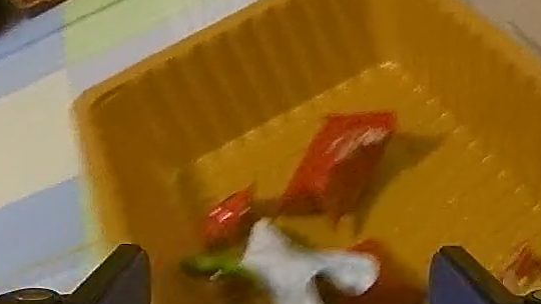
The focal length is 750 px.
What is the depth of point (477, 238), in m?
0.35
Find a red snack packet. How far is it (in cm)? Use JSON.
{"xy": [339, 164], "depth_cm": 37.1}
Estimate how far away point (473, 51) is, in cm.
36.8
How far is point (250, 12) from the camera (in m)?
0.44
